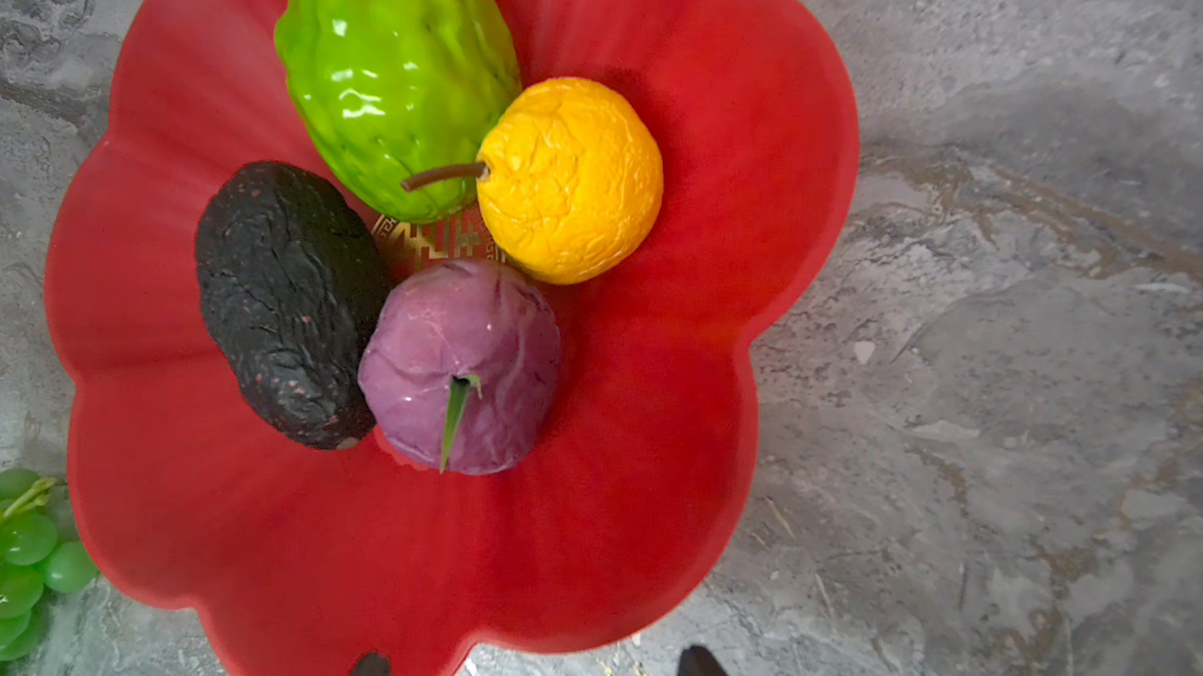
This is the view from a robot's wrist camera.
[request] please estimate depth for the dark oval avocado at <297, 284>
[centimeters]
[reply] Roughly 16.2 cm
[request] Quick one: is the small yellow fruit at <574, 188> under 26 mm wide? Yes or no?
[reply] No
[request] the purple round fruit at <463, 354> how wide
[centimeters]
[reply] Roughly 5.0 cm
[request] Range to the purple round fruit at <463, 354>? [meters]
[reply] Roughly 0.135 m
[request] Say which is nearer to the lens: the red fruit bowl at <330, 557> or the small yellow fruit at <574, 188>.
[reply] The small yellow fruit
